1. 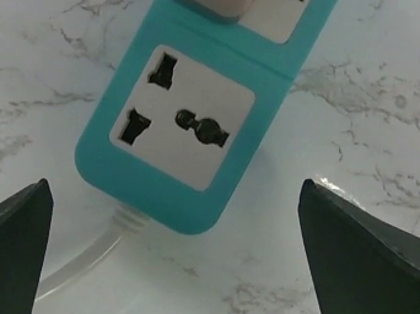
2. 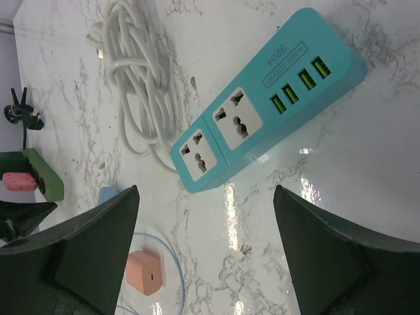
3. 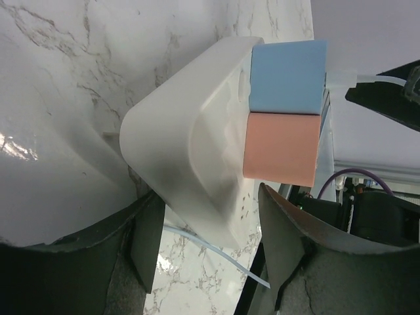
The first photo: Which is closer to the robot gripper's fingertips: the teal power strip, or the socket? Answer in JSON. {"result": "socket"}
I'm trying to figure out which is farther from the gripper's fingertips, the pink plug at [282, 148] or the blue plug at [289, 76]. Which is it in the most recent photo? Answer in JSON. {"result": "blue plug"}
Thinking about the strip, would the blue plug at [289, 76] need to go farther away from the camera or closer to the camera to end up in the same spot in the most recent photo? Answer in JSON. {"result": "closer"}
